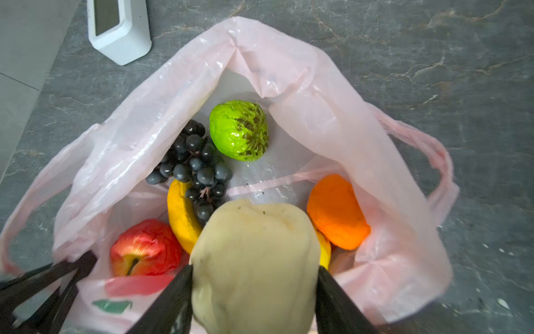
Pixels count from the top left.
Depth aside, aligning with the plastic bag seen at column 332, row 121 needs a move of 5.6 cm to the right and 5.5 cm up.
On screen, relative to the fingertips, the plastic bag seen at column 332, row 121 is higher.
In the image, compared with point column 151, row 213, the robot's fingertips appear lower.
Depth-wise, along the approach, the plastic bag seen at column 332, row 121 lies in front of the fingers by 6.8 cm.
